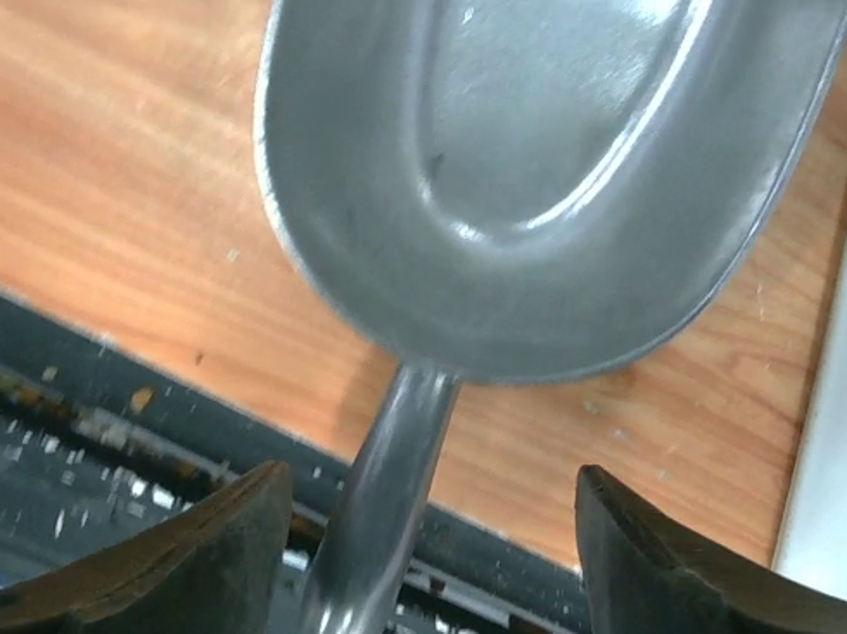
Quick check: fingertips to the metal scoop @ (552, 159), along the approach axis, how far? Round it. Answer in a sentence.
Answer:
The along-axis distance from the fingertips to the metal scoop @ (552, 159) works out to 5 centimetres.
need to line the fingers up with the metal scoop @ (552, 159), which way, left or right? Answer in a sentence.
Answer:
The side of the gripper that the metal scoop @ (552, 159) is on is the right.
